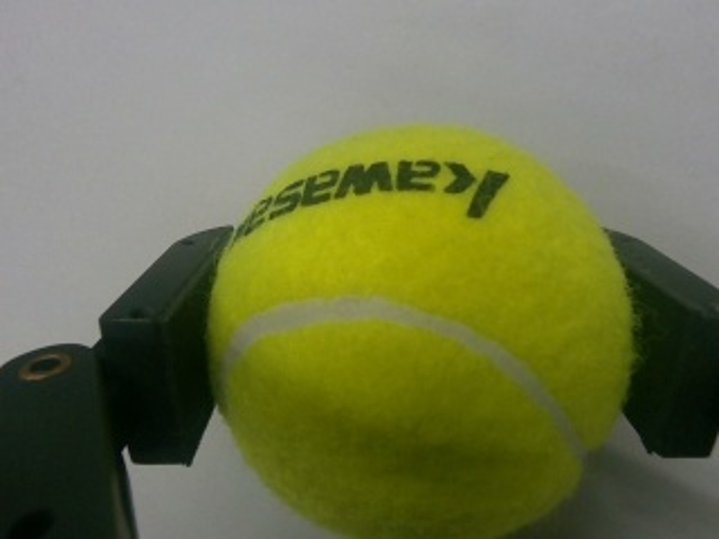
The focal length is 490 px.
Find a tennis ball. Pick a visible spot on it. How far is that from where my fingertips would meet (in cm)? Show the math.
Where the fingertips would meet: pixel (406, 297), depth ≈ 11.2 cm
Tennis ball: pixel (419, 337), depth ≈ 5.8 cm
Ahead = object depth - fingertip depth = 5.8 - 11.2 = -5.4 cm
Right of the fingertips ≈ -0.3 cm
Down from the fingertips ≈ 0.2 cm
Total distance = √(ahead² + right² + down²) = √((-5.4)² + (-0.3)² + 0.2²) = 5.4 cm
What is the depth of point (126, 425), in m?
0.075
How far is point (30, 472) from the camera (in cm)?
5.3
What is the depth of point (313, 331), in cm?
6.1
